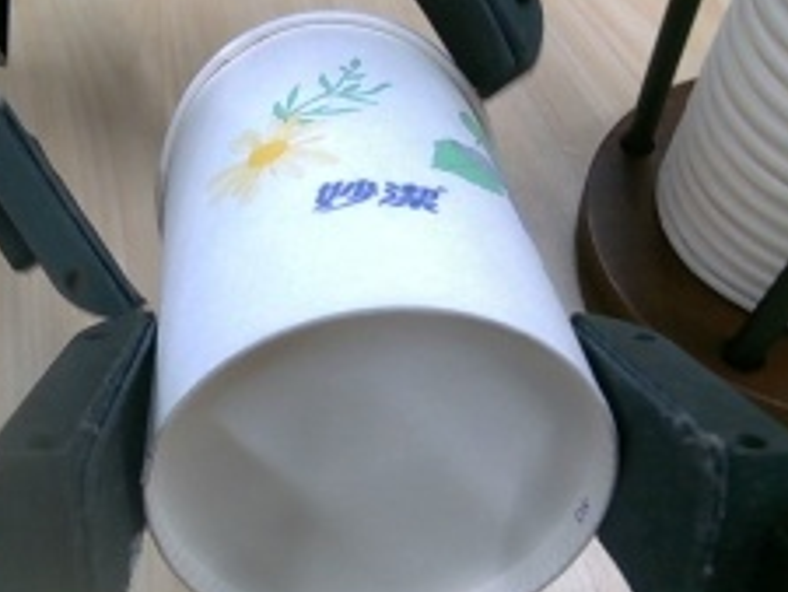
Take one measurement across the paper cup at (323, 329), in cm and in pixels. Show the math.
Real size ≈ 3.9 cm
Edges: (162, 329), (569, 329)
Apparent size = 569 − 162 = 407 px
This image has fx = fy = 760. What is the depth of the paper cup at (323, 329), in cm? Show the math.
Distance = focal length × real size / apparent size = 760 × 3.9 / 407 = 7.3 cm
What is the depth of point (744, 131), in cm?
14.4
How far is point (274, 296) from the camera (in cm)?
6.7
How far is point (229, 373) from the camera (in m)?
0.065
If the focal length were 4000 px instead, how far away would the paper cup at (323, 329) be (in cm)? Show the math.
Distance = focal length × real size / apparent size = 4000 × 3.9 / 407 = 38.3 cm
